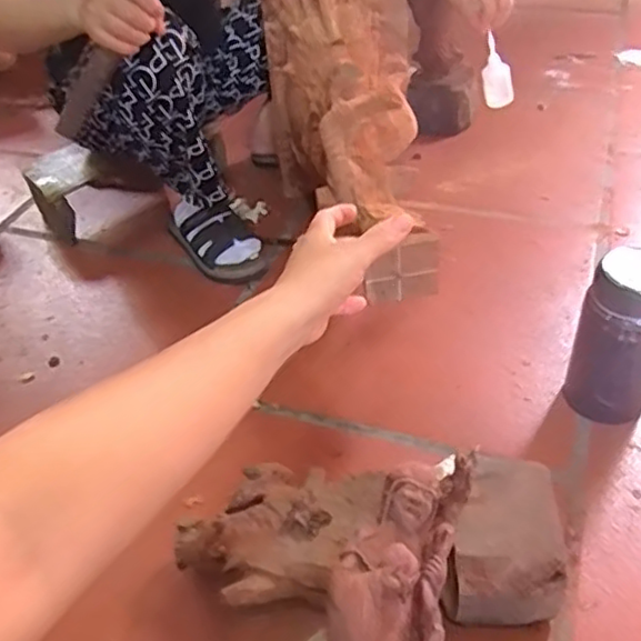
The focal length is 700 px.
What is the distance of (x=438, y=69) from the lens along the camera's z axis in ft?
4.371

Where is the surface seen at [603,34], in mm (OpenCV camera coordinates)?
(685, -690, 1658)

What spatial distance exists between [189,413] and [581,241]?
933 mm

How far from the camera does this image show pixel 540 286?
41.75 inches

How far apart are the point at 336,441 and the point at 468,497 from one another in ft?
0.743

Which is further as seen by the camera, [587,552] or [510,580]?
[587,552]

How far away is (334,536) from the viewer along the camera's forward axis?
68.4 centimetres

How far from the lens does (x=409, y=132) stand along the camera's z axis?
1.042 meters

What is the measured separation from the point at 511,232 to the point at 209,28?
23.44 inches

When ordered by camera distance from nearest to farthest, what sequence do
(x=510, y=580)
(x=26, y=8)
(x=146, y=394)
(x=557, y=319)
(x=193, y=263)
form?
(x=146, y=394)
(x=510, y=580)
(x=26, y=8)
(x=557, y=319)
(x=193, y=263)

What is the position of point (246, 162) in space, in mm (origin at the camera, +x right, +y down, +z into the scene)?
(-150, -318, 1403)

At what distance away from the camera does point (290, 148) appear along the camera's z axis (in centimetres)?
118.9

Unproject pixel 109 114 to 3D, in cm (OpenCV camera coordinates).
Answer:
(-27.4, -26.7, 90.7)

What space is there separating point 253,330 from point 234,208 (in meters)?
0.876

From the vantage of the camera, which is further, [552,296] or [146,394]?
[552,296]

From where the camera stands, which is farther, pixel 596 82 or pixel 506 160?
pixel 596 82

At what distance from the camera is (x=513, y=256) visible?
111.4 centimetres

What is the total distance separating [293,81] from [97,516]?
84.9cm

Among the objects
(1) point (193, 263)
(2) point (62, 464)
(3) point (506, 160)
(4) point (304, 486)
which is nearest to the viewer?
(2) point (62, 464)

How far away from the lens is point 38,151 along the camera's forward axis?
144.3 cm

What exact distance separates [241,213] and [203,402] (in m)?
0.905

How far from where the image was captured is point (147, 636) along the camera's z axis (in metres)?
0.714

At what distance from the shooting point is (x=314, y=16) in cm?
99.0
